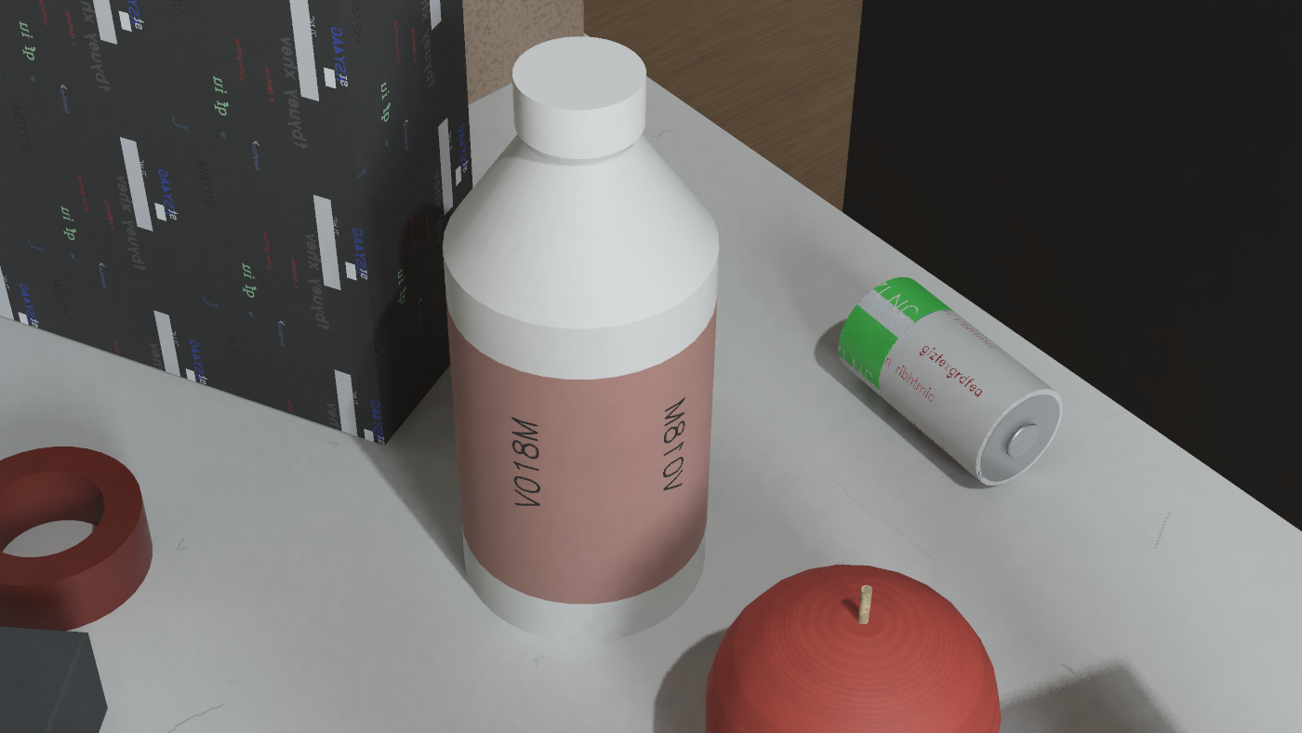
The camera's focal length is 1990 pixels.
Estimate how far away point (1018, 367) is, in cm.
56.0
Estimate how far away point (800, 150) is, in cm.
225.2
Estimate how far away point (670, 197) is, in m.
0.461
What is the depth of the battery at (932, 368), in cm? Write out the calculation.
Physical span ≈ 6.8 cm
Edge pixels: (855, 308), (1040, 454)
Apparent span = sqrt((1040 - 855)^2 + (454 - 308)^2) = 236 px
Distance = focal length * physical span / apparent span = 1990 * 6.8 / 236 = 57.3 cm
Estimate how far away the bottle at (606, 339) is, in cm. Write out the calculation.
Physical span ≈ 6.4 cm
Edge pixels: (448, 339), (714, 339)
Apparent span = 714 - 448 = 266 px
Distance = focal length * physical span / apparent span = 1990 * 6.4 / 266 = 47.9 cm
